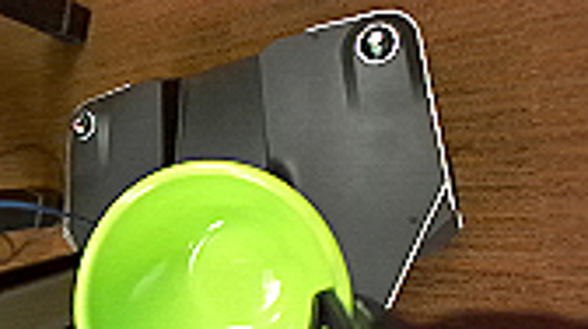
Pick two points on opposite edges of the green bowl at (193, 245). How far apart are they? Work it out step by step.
Real span ≈ 12.1 cm
Edges: (85, 245), (337, 245)
Span in pixels = 337 - 85 = 252 px
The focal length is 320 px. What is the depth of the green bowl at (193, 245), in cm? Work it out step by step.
Distance = focal length * real span / span in pixels = 320 * 12.1 / 252 = 15.4 cm
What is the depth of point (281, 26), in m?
0.60
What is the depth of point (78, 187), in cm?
59.8
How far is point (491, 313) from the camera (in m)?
0.65
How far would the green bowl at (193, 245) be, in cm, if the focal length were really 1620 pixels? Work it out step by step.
Distance = focal length * real span / span in pixels = 1620 * 12.1 / 252 = 77.8 cm
